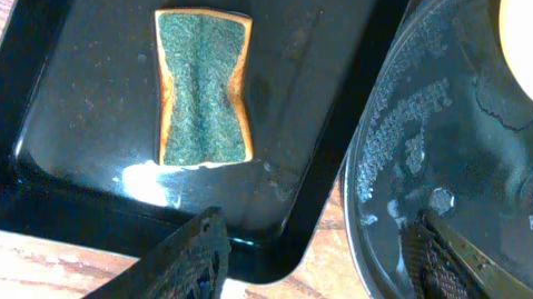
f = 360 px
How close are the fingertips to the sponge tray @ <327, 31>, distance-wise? 6.7 inches
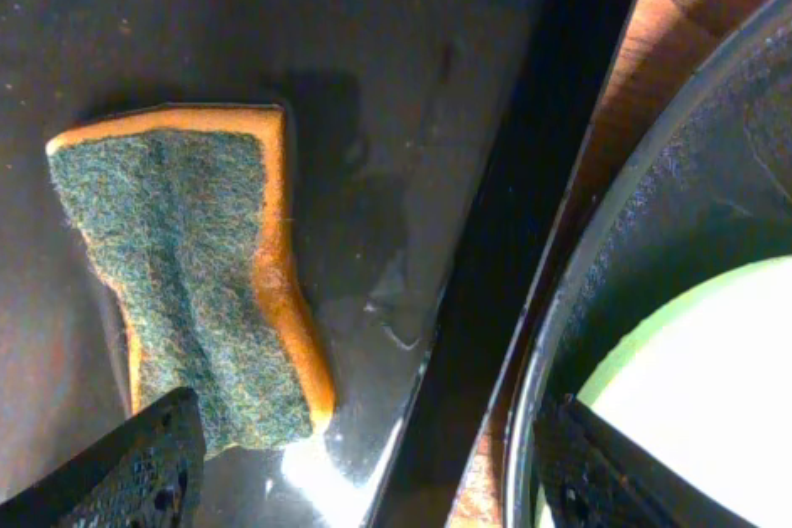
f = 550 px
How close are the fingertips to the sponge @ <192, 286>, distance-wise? 2.3 inches
